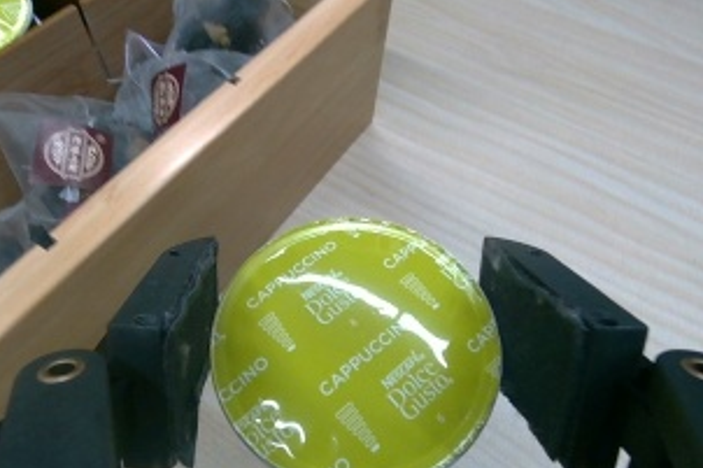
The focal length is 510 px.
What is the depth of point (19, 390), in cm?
6.0
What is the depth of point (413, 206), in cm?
21.9
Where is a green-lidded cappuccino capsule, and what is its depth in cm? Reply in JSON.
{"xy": [357, 341], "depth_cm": 7.9}
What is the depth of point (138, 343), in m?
0.07
